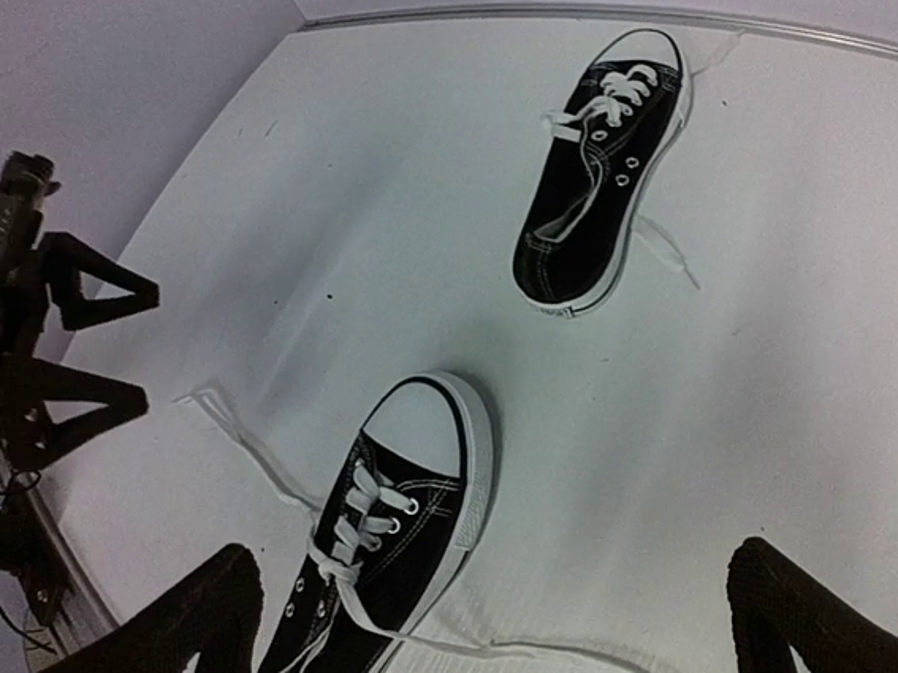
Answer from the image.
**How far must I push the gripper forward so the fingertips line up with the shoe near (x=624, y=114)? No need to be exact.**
About 31 cm

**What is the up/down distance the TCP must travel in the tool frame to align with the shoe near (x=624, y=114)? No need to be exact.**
5 cm up

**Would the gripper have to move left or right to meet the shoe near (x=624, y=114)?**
Right

